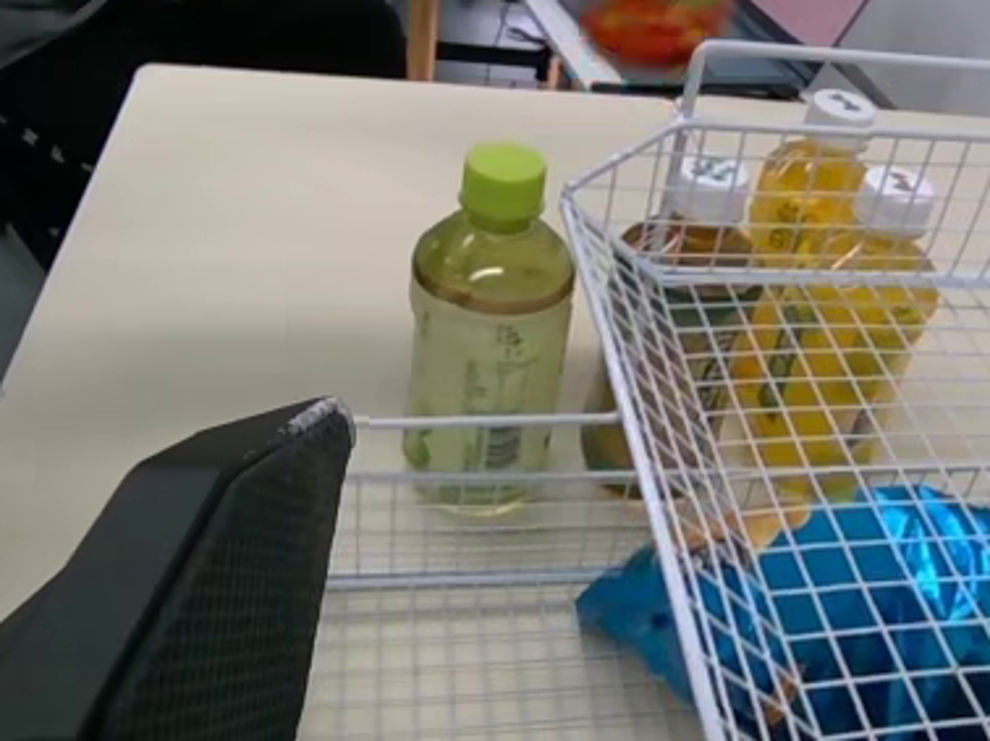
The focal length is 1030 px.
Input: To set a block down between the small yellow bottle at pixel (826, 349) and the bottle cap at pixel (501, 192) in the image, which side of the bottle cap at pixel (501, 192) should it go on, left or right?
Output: right
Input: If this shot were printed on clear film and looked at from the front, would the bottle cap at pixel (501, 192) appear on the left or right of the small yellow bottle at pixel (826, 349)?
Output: left
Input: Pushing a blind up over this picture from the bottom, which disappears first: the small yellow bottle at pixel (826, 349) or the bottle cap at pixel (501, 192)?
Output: the small yellow bottle
